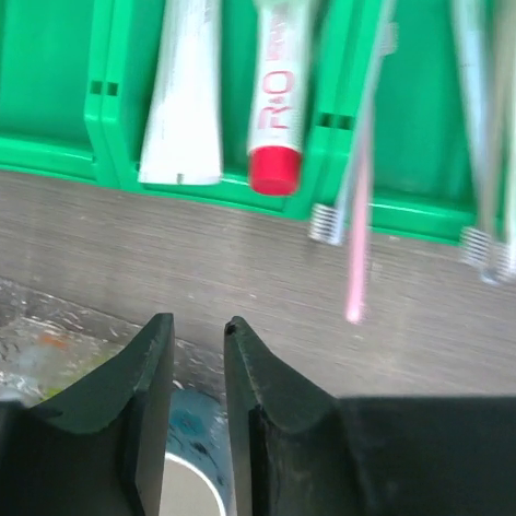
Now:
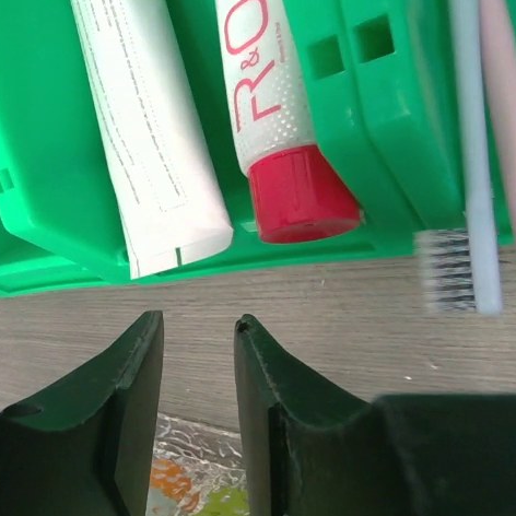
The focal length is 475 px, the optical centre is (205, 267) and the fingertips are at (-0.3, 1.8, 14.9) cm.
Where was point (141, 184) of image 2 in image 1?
[170, 130]
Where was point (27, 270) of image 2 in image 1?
[22, 149]
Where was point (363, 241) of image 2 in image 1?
[279, 206]
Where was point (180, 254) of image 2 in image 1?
[181, 177]
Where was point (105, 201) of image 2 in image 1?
[138, 129]
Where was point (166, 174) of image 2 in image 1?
[193, 131]
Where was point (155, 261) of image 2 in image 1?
[161, 177]
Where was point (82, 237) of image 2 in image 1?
[127, 145]
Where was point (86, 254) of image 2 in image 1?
[123, 156]
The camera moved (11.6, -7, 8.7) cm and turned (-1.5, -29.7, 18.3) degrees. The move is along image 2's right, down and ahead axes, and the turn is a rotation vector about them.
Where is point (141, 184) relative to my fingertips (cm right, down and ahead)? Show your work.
Same point in image 1: (170, 130)
Lens distortion: small
With the camera's turn undone = (170, 130) rotated by (1.5, 29.7, -18.3) degrees = (377, 83)
Parallax in x = 377 − 141 = 236 px
Pixels from centre = 377 − 205 = 172 px
Depth = (focal length × move right − pixels from centre × move ahead) ÷ parallax = (475 × 11.6 − 172 × 8.7) ÷ 236 = (5510 − 1496.4) ÷ 236 = 4013.6 ÷ 236 = 17.0 cm
Right of the camera = (x − centre x) × depth ÷ focal length = (141 − 205) × 17.0 ÷ 475 = -2.3 cm
Down from the camera = (y − centre y) × depth ÷ focal length = (184 − 267) × 17.0 ÷ 475 = -3.0 cm
Offset = (right, down, depth) − fingertips = (-2.3, -3.0, 17.0) − (-0.3, 1.8, 14.9) = (-2.0, -4.8, 2.1) cm
Would closing now pinch that exact spot? no
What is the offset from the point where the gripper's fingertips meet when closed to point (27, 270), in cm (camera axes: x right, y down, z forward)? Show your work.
Same point in image 1: (22, 149)
Lens distortion: small
With the camera's turn undone = (22, 149) rotated by (1.5, 29.7, -18.3) degrees = (245, 166)
Parallax in x = 245 − 27 = 218 px
Pixels from centre = 245 − 205 = 40 px
Depth = (focal length × move right − pixels from centre × move ahead) ÷ parallax = (475 × 11.6 − 40 × 8.7) ÷ 218 = (5510 − 348) ÷ 218 = 5162 ÷ 218 = 23.7 cm
Right of the camera = (x − centre x) × depth ÷ focal length = (27 − 205) × 23.7 ÷ 475 = -8.9 cm
Down from the camera = (y − centre y) × depth ÷ focal length = (270 − 267) × 23.7 ÷ 475 = 0.1 cm
Offset = (right, down, depth) − fingertips = (-8.9, 0.1, 23.7) − (-0.3, 1.8, 14.9) = (-8.6, -1.7, 8.8) cm
Would closing now pinch that exact spot? no
